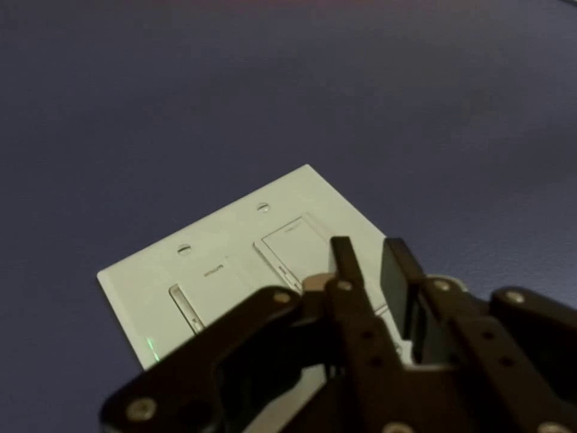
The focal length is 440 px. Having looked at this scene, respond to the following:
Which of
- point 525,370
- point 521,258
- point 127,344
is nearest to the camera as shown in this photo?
point 525,370

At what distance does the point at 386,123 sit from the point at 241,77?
0.105 m

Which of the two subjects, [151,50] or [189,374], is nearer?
[189,374]

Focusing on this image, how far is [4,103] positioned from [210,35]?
15.2 cm

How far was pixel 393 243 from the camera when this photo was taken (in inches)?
6.33

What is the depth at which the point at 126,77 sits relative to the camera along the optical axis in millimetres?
305

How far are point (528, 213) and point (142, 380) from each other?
0.756 ft

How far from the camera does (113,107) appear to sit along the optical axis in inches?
11.13

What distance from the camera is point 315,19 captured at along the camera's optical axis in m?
0.367

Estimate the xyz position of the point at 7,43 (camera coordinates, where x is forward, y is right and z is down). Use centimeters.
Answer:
(33.0, -20.9, -12.9)

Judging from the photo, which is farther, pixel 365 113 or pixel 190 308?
pixel 365 113

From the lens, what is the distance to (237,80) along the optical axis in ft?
1.003

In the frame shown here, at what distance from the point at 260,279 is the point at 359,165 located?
0.096 metres

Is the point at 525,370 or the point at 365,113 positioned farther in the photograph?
the point at 365,113

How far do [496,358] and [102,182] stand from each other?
21.5cm

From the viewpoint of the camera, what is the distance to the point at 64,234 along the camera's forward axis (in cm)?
21.9

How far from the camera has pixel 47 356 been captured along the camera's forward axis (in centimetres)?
18.3

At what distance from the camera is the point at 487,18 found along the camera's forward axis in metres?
0.380

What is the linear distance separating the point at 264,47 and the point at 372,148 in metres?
0.129

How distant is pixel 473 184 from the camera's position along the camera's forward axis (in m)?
0.258

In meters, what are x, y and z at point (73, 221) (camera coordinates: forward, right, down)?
(0.225, -0.110, 0.002)

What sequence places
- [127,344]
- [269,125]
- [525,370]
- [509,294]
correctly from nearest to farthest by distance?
[525,370], [509,294], [127,344], [269,125]

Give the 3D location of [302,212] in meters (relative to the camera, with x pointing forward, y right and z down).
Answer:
(0.235, 0.008, -0.002)
